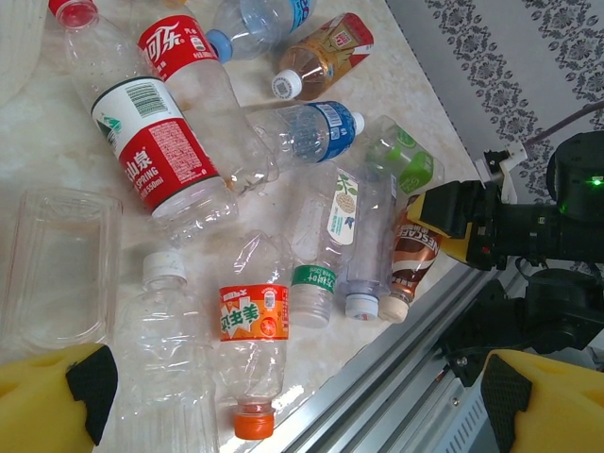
If this photo were mirrored by mistake, on which side of the brown-labelled bottle at (319, 60) would the barcode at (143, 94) appear, right or left?
A. left
B. right
B
Swiping on a touchscreen showing this image from the barcode straight over to the brown-labelled bottle at (319, 60), would the swipe go right or left?
A. left
B. right
B
If a lamp at the camera lit two equally pale objects, which would get more light, the barcode or the brown-labelled bottle at (319, 60)?
A. the brown-labelled bottle
B. the barcode
B
